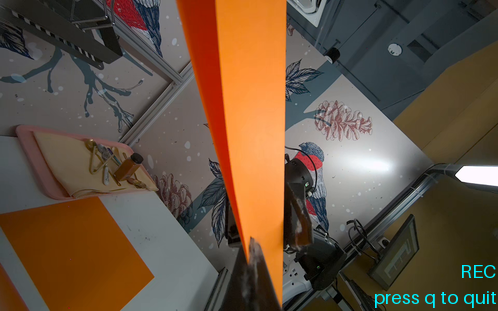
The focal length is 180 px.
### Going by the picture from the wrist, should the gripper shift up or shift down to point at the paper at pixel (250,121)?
up

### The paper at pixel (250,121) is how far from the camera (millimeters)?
around 76 millimeters

